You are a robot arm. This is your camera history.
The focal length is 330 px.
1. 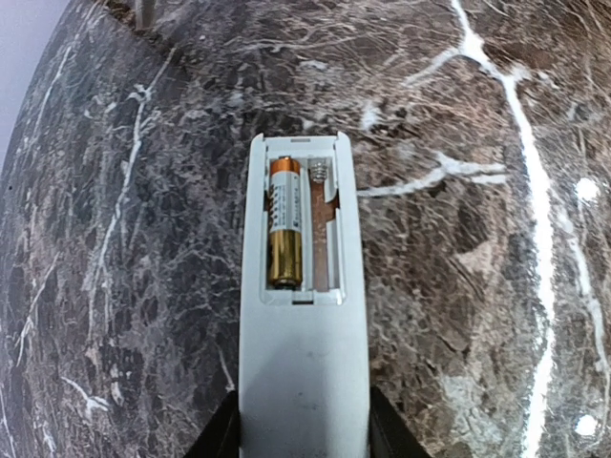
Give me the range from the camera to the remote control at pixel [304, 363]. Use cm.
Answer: Approximately 8.2 cm.
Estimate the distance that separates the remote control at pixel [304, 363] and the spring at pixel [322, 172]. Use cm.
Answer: Approximately 6.5 cm.
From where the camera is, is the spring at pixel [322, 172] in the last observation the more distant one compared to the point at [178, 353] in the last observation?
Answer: Nope.
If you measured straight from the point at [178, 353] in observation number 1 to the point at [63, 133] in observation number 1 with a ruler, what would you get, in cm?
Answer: Approximately 26.4 cm.
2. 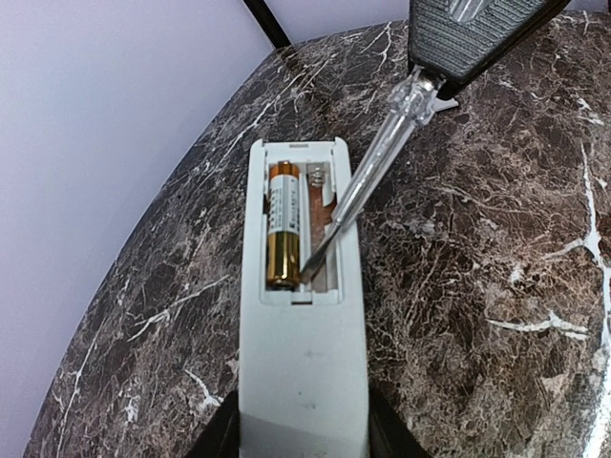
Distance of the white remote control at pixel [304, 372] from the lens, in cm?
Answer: Approximately 8.2 cm.
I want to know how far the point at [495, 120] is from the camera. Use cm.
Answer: Approximately 26.8 cm.
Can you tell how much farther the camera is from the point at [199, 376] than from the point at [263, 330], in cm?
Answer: Approximately 18.7 cm.
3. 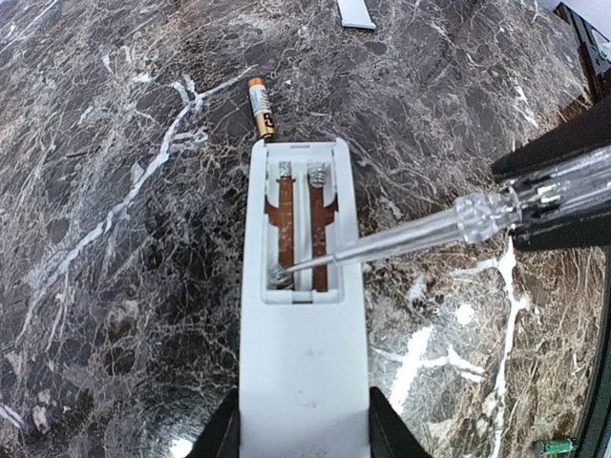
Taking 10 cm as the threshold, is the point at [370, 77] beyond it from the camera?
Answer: Yep.
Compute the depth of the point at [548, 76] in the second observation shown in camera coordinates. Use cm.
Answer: Approximately 25.8 cm.
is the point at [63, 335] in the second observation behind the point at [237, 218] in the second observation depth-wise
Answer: Yep.
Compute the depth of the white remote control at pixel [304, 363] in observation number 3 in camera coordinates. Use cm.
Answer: Approximately 8.3 cm.
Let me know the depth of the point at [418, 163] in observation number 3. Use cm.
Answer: Approximately 18.7 cm.
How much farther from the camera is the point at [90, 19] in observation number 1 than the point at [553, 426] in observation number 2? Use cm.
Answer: 19.7 cm.
